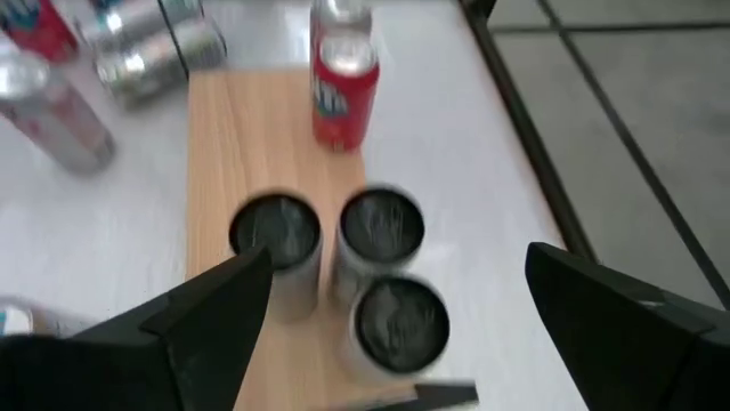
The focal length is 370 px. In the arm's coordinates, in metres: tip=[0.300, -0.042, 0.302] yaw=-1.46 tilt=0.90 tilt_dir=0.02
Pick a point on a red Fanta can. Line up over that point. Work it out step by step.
Red Fanta can: at (346, 70)
Going straight down, the gripper lands at: (362, 340)
Error right in the picture ≈ -0.014 m
Error up in the picture ≈ 0.236 m
Picture right, in the arm's axes = (cos(yaw), sin(yaw)) = (cos(-1.46), sin(-1.46)) = (0.111, -0.994)
Picture up, in the arm's axes = (-sin(yaw), cos(yaw)) = (0.994, 0.111)
Move = error right · picture right + error up · picture up = -0.014 · (0.111, -0.994) + 0.236 · (0.994, 0.111) = (0.233, 0.040) m
Goal = tip + move = (0.300, -0.042) + (0.233, 0.040) = (0.533, -0.002) m
Length of the move = √(0.233² + 0.040²) = 0.236 m
Lined up before the move (within 0.02 m)? 0.236 ≥ 0.02, so no
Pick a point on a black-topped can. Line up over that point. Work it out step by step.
Black-topped can: at (381, 228)
Going straight down, the gripper lands at: (362, 340)
Error right in the picture ≈ 0.011 m
Error up in the picture ≈ 0.066 m
Picture right, in the arm's axes = (cos(yaw), sin(yaw)) = (cos(-1.46), sin(-1.46)) = (0.111, -0.994)
Picture up, in the arm's axes = (-sin(yaw), cos(yaw)) = (0.994, 0.111)
Move = error right · picture right + error up · picture up = 0.011 · (0.111, -0.994) + 0.066 · (0.994, 0.111) = (0.067, -0.004) m
Goal = tip + move = (0.300, -0.042) + (0.067, -0.004) = (0.367, -0.046) m
Length of the move = √(0.067² + (-0.004)²) = 0.067 m
Lined up before the move (within 0.02 m)? 0.067 ≥ 0.02, so no
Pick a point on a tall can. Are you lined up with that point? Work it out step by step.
Tall can: at (43, 106)
Going straight down, the gripper lands at: (362, 340)
Error right in the picture ≈ -0.293 m
Error up in the picture ≈ 0.215 m
Picture right, in the arm's axes = (cos(yaw), sin(yaw)) = (cos(-1.46), sin(-1.46)) = (0.111, -0.994)
Picture up, in the arm's axes = (-sin(yaw), cos(yaw)) = (0.994, 0.111)
Move = error right · picture right + error up · picture up = -0.293 · (0.111, -0.994) + 0.215 · (0.994, 0.111) = (0.181, 0.315) m
Goal = tip + move = (0.300, -0.042) + (0.181, 0.315) = (0.481, 0.273) m
Length of the move = √(0.181² + 0.315²) = 0.363 m
Lined up (within 0.02 m)? 0.363 ≥ 0.02, so no
